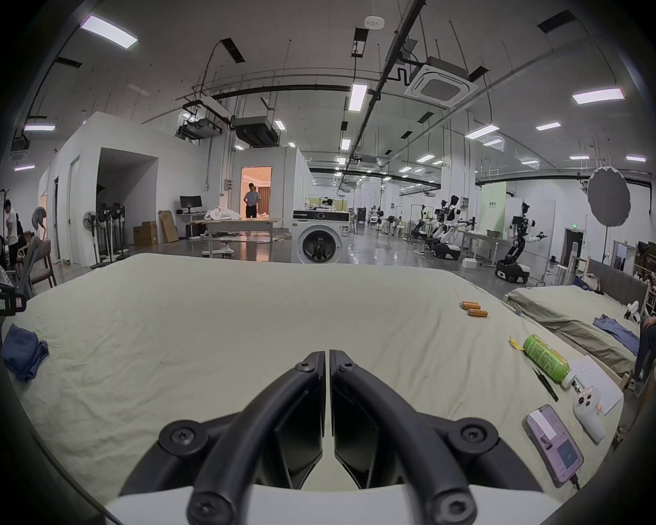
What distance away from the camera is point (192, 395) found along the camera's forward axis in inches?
8.82

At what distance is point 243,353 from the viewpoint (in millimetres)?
348

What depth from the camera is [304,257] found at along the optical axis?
209.5cm

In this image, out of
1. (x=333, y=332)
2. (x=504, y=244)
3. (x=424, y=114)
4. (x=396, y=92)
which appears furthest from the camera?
(x=424, y=114)

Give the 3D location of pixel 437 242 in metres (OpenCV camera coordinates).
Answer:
(2.663, -0.488, 4.457)

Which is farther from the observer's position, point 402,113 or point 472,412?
point 402,113

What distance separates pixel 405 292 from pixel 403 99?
7.73 metres

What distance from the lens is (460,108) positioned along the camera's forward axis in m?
3.54

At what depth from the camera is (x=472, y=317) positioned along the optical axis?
0.51m

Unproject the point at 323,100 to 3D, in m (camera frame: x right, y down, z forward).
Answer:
(-0.183, -6.034, 6.016)

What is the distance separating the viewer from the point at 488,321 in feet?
1.57

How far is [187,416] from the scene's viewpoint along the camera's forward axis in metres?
0.18

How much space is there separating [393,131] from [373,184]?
10.235 feet

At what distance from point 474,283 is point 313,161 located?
7.87m

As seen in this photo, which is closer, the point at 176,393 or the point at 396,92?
the point at 176,393

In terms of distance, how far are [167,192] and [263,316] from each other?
19.901 feet

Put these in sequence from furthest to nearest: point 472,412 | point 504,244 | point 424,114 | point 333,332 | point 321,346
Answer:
point 424,114 → point 504,244 → point 333,332 → point 321,346 → point 472,412

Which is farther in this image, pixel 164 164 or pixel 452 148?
pixel 452 148

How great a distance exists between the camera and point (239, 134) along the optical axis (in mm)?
4933

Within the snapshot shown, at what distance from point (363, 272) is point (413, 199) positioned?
25.281 ft

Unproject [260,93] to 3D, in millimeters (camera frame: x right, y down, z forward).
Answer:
(-2447, -6000, 5332)

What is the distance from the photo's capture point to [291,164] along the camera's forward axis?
630.2 centimetres

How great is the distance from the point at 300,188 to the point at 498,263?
21.832ft
